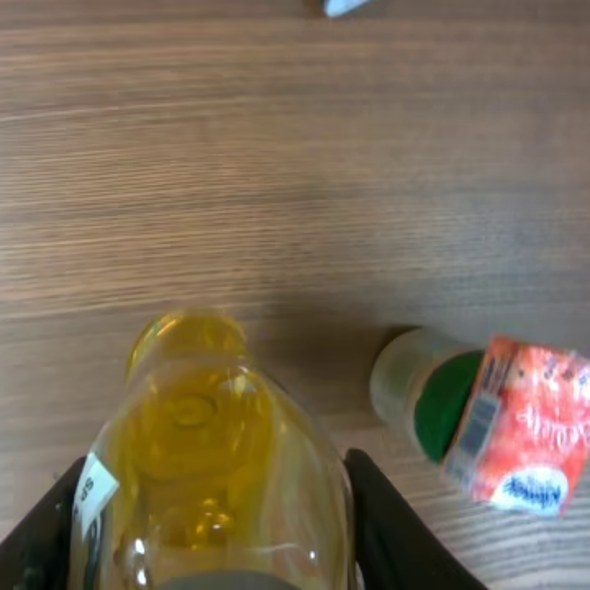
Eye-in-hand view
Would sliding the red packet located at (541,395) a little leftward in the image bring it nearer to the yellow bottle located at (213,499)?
Yes
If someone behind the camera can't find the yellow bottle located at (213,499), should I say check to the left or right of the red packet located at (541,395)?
Left
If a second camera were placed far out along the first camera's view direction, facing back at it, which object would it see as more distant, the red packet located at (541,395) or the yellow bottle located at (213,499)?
The yellow bottle
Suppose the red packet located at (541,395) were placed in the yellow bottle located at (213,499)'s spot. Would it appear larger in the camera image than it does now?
Yes
